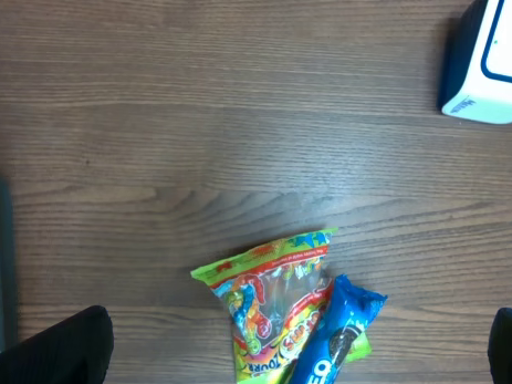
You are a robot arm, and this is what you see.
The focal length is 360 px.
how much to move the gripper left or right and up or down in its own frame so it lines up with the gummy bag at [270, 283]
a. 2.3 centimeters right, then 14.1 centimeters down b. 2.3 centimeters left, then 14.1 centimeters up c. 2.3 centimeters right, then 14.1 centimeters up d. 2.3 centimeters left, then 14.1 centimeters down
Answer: d
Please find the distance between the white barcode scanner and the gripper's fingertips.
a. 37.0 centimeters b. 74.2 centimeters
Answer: a
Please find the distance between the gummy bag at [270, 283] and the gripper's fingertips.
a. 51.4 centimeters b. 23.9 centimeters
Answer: b
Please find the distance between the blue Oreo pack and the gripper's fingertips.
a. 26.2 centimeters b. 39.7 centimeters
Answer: a
